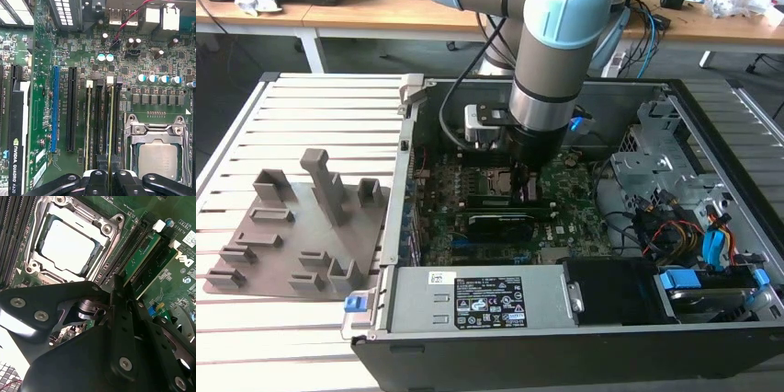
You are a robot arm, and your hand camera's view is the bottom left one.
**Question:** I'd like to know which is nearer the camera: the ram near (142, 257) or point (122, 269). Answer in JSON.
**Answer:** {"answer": "ram near (142, 257)"}

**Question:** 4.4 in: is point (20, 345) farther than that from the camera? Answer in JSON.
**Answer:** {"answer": false}

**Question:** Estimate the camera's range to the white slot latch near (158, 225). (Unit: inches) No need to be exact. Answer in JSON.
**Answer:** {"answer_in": 5}

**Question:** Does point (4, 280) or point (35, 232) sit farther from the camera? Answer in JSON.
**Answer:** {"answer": "point (4, 280)"}

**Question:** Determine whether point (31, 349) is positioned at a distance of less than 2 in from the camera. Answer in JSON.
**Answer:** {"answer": false}

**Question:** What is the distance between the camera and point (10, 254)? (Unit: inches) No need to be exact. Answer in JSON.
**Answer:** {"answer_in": 7}

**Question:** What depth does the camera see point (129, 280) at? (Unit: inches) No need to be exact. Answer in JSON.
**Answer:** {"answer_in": 6}

